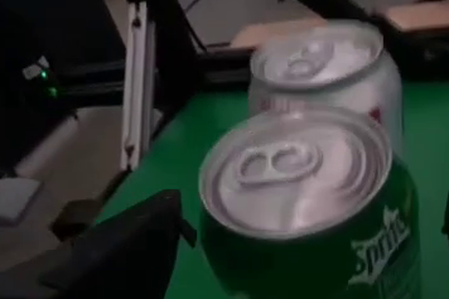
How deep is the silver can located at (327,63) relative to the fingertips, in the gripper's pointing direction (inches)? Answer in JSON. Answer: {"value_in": 2.7}
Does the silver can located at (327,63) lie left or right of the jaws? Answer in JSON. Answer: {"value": "right"}
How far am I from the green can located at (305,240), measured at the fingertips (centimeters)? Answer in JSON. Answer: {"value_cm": 1.8}
